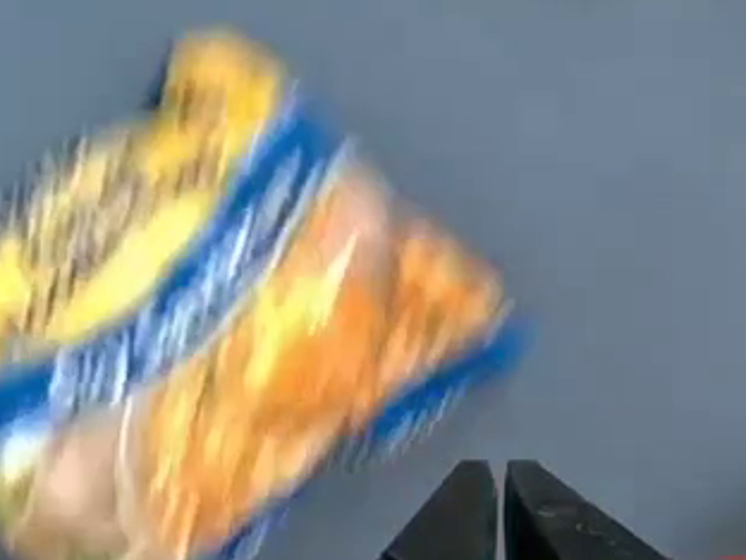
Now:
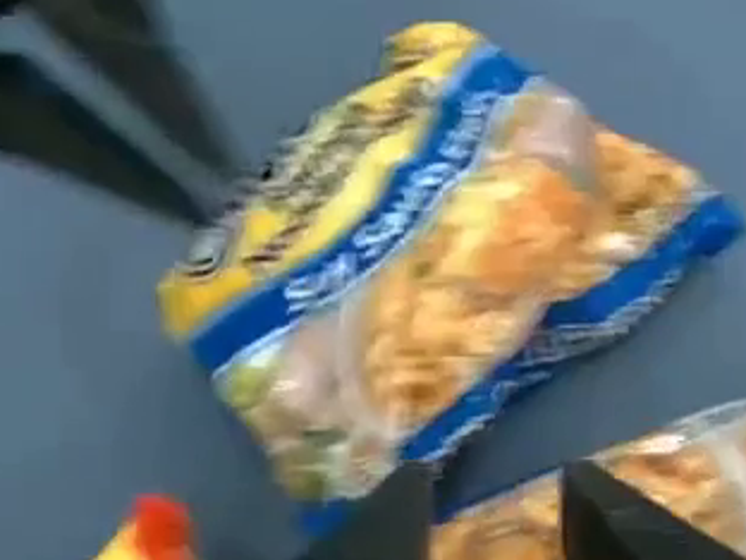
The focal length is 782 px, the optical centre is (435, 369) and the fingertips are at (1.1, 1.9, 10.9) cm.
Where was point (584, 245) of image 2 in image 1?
[380, 359]
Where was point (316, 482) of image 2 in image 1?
out of view
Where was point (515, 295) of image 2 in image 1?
[314, 413]
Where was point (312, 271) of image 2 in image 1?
[84, 352]
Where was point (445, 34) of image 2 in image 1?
[247, 64]
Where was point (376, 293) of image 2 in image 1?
[165, 391]
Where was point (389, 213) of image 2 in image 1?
[180, 293]
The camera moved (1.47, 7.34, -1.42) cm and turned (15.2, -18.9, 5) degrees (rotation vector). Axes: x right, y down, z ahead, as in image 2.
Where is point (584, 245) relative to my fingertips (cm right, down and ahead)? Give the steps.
Same point in image 1: (380, 359)
Lens distortion: small
Corrected for the turn = (380, 359) rotated by (-15.2, 18.9, -5) degrees = (656, 569)
Disparity in y = 569 − 245 = 324 px
Pixels from centre = 569 − 369 = 200 px
Depth = (focal length × move down − pixels from centre × move ahead) ÷ disparity = (782 × 7.34 − 200 × (-1.42)) ÷ 324 = (5739.88 − (-284)) ÷ 324 = 6023.88 ÷ 324 = 18.6 cm
Right of the camera = (x − centre x) × depth ÷ focal length = (584 − 435) × 18.6 ÷ 782 = 3.5 cm
Down from the camera = (y − centre y) × depth ÷ focal length = (245 − 369) × 18.6 ÷ 782 = -2.9 cm
Offset = (right, down, depth) − fingertips = (3.5, -2.9, 18.6) − (1.1, 1.9, 10.9) = (2.4, -4.8, 7.7) cm
Is that point where the fingertips would close? no
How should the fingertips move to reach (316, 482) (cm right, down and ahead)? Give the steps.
Same point in image 1: out of view, so can't triangulate
Estimated depth ≈ 18.8 cm
Right of the camera = (x − centre x) × depth ÷ focal length = (316 − 435) × 18.8 ÷ 782 = -2.9 cm
Down from the camera = (y − centre y) × depth ÷ focal length = (482 − 369) × 18.8 ÷ 782 = 2.7 cm
Offset = (right, down, depth) − fingertips = (-2.9, 2.7, 18.8) − (1.1, 1.9, 10.9) = (-4.0, 0.8, 7.9) cm
Is that point where the fingertips would close? no
